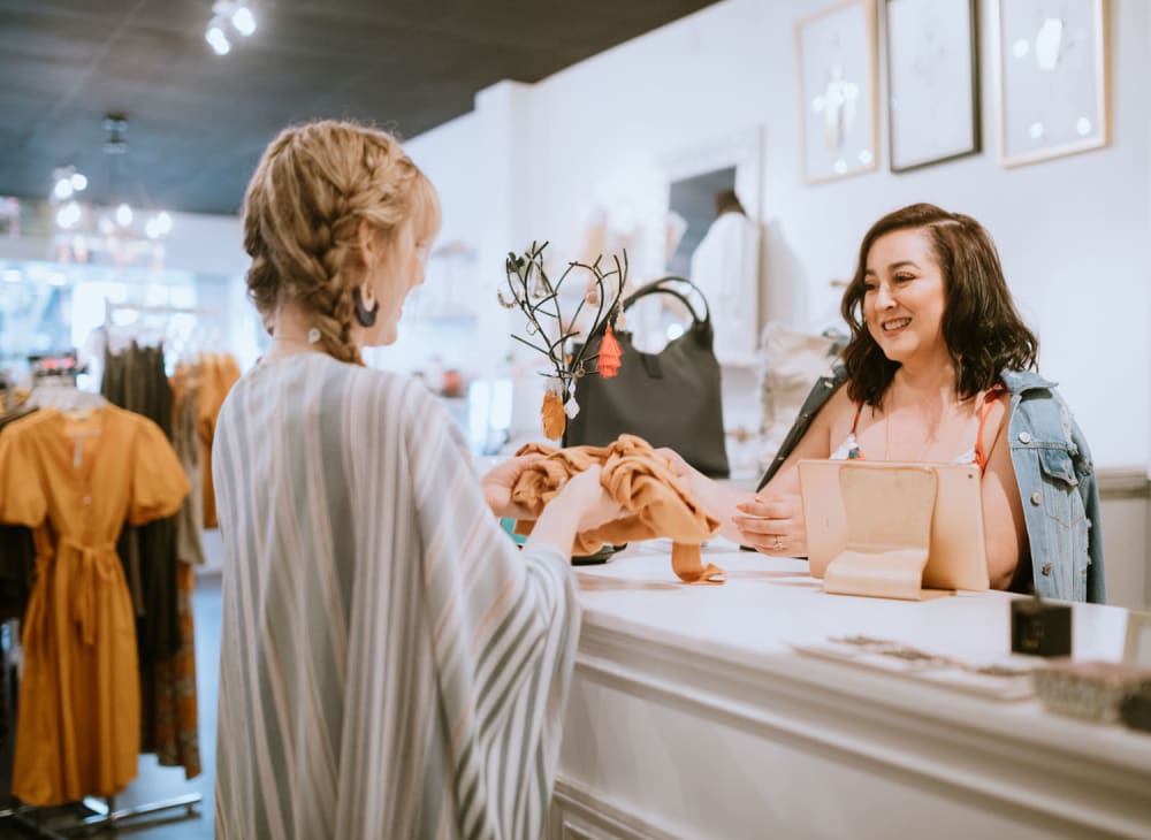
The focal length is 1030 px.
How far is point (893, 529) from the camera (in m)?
1.553
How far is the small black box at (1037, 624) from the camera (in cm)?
110.7
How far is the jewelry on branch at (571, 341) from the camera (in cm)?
190.3
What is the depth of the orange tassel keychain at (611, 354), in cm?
192.2
